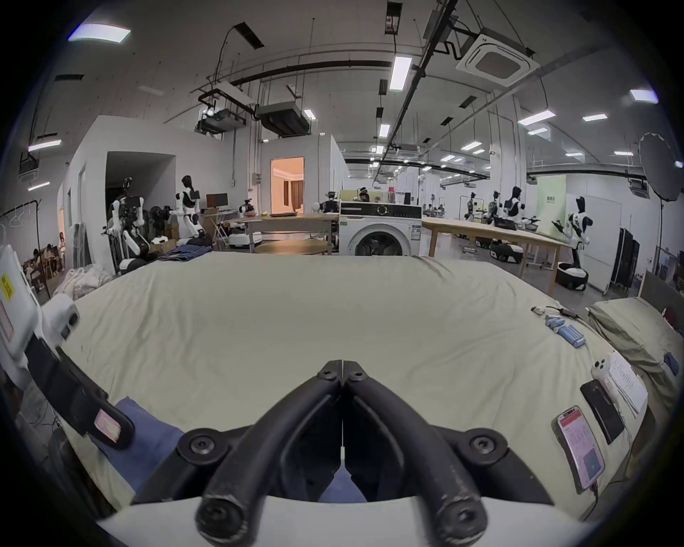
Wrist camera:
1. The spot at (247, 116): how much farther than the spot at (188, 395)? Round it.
Approximately 4.3 m
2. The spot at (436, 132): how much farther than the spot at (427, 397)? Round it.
Approximately 6.8 m
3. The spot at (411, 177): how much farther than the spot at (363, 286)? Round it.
Approximately 6.5 m
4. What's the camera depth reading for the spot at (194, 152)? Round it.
Approximately 3.7 m
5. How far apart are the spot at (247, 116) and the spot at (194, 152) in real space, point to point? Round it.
Approximately 2.0 m
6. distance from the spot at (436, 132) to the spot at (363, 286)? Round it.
Approximately 9.9 m
